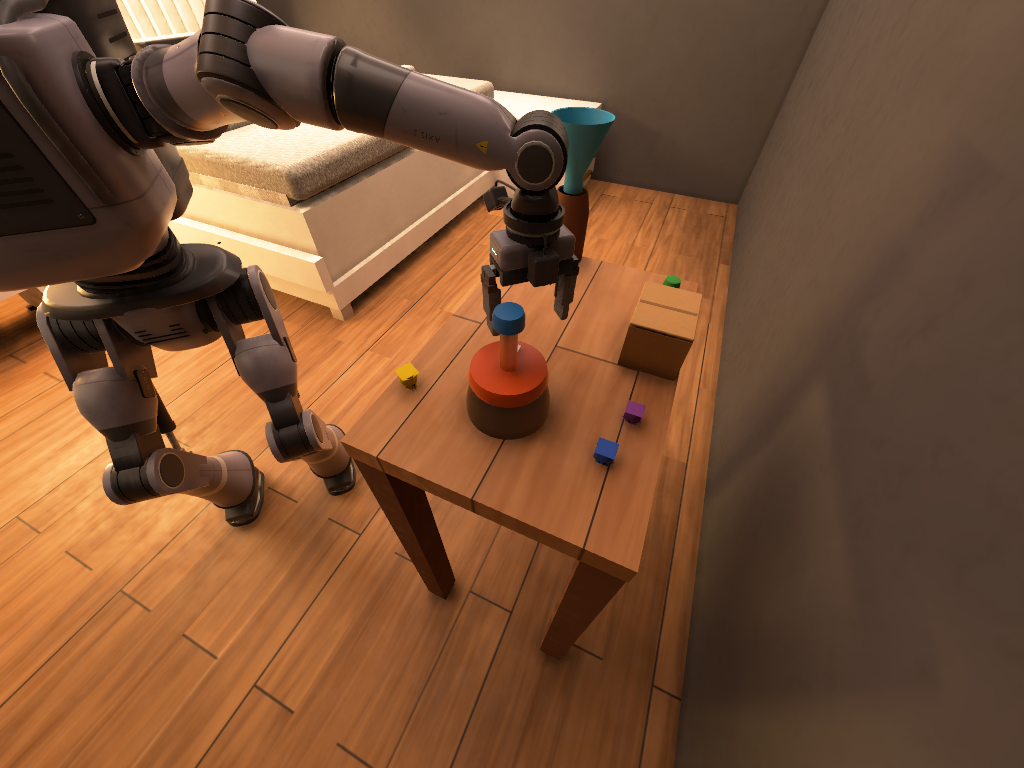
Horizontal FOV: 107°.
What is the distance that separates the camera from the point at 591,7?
2460mm

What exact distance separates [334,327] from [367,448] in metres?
1.561

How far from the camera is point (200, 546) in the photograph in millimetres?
1167

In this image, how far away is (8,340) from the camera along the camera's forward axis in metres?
1.770

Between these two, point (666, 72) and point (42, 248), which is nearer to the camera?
point (42, 248)

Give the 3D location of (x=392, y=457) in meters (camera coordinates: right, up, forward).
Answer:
(-0.156, -0.096, 0.495)

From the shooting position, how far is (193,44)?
365 millimetres

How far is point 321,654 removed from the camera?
99.0cm

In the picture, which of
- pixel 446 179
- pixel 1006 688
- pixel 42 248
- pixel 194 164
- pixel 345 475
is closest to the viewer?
pixel 1006 688

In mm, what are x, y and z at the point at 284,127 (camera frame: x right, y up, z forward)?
(-240, 270, 400)

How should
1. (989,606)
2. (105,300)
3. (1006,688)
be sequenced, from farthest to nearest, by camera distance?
(105,300)
(989,606)
(1006,688)

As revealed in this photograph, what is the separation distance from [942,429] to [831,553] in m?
0.241

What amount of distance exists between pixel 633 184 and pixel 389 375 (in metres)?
2.599

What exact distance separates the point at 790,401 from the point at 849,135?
0.849m

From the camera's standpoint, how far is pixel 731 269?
2.221m

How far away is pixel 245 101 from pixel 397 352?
142.4cm

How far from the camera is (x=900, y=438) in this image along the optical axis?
52.9 centimetres

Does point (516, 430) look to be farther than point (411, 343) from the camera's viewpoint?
No

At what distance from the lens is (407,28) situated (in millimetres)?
2969

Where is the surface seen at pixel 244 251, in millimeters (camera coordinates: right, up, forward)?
(-1237, 613, 1757)

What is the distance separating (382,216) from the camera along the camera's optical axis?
1.927 m

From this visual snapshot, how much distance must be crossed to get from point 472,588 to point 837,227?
137.5 cm

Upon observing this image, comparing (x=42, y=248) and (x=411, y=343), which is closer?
(x=42, y=248)
